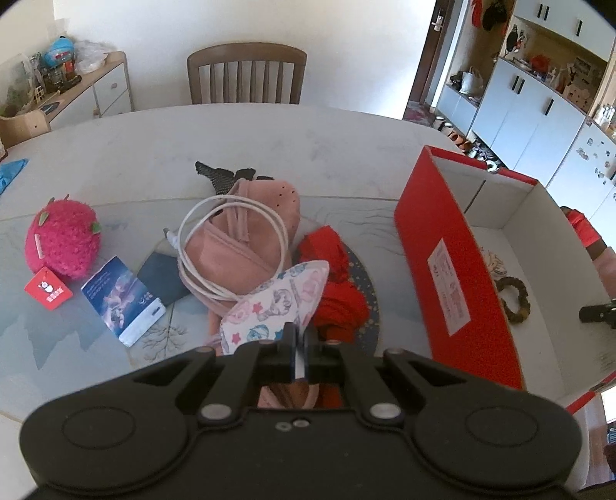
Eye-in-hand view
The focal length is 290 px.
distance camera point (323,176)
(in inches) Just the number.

15.6

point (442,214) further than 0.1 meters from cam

Yep.

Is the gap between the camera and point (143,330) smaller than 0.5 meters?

Yep.

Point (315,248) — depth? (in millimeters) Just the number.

263

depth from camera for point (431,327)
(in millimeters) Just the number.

259

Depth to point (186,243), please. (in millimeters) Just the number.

276

